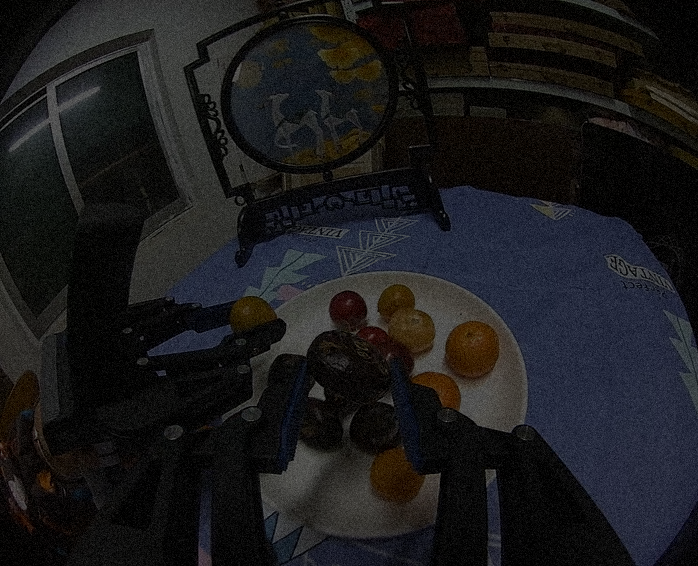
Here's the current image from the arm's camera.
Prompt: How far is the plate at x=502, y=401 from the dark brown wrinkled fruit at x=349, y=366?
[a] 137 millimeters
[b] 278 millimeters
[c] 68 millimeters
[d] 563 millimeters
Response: a

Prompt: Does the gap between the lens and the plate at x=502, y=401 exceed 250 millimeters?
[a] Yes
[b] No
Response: b

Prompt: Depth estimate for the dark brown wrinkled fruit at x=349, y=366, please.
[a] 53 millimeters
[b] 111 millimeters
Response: b

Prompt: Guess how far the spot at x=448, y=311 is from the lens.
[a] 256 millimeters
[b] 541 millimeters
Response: a

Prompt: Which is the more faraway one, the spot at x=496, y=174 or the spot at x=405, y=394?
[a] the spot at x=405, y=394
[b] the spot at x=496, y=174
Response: b

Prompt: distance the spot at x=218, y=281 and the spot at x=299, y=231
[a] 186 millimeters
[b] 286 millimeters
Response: a

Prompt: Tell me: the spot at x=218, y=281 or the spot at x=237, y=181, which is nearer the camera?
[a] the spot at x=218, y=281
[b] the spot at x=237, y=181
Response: a

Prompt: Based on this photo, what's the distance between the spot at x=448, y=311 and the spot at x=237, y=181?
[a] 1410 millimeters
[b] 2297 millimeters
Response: a

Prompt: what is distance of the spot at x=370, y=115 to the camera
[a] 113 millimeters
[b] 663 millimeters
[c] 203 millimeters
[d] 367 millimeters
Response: d

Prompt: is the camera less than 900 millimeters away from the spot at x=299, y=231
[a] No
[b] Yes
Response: b

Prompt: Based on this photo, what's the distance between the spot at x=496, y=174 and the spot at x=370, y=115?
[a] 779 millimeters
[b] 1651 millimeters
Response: a

